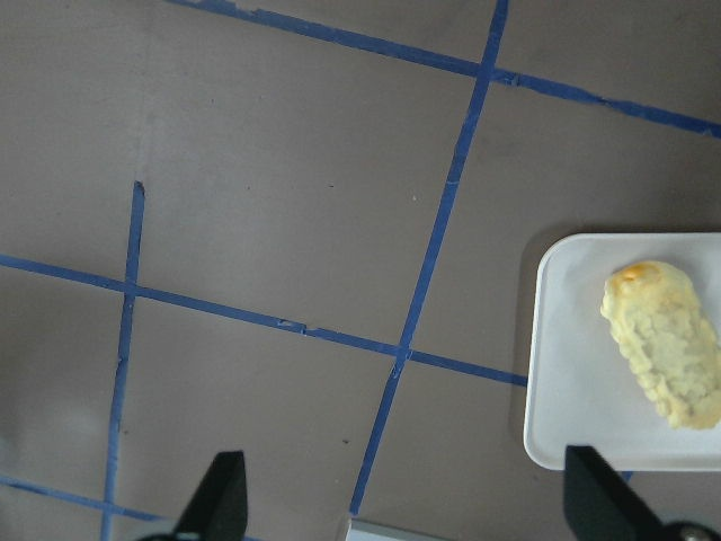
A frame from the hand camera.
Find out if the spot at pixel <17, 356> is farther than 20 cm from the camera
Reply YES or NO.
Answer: YES
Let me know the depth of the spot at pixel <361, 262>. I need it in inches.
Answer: 17.2 in
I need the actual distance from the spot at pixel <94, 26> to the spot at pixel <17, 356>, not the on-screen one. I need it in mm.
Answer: 302 mm
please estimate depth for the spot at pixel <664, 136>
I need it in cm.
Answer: 39.5 cm
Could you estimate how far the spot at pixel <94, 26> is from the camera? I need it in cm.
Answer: 39.0 cm
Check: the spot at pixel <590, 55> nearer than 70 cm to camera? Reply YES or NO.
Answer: YES
